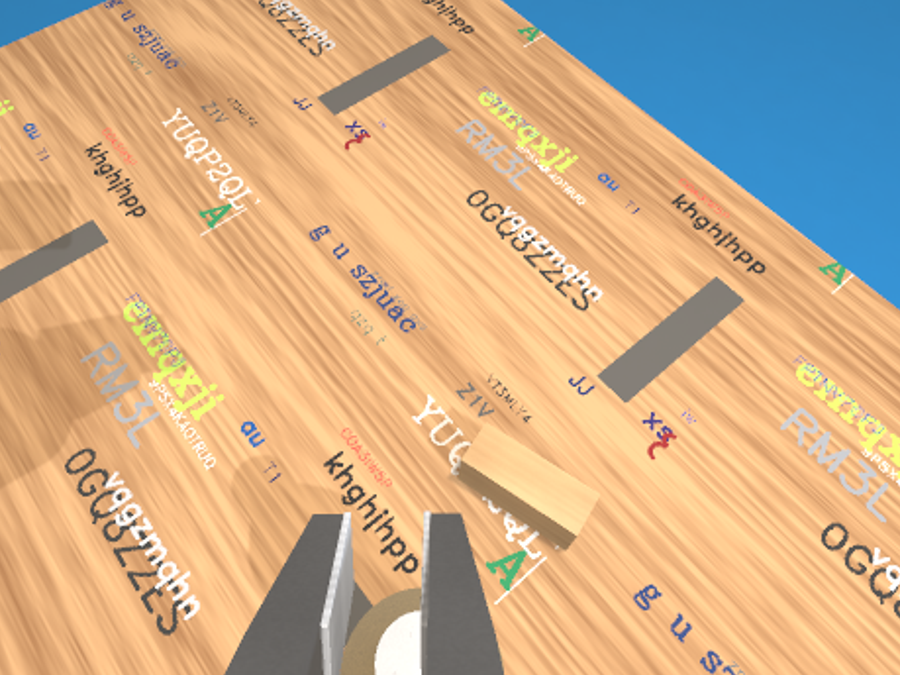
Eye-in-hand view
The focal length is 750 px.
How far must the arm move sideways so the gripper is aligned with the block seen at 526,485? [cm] 5.5 right
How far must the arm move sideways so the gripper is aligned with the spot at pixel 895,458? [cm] 28.0 right
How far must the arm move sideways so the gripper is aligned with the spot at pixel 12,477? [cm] 23.3 left
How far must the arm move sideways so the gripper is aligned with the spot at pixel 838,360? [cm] 26.4 right
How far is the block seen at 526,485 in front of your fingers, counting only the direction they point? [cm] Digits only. 23.3
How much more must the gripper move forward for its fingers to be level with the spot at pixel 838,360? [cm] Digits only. 32.7
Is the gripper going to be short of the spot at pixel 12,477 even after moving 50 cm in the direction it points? No
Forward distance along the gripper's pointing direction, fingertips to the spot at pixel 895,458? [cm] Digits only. 28.1
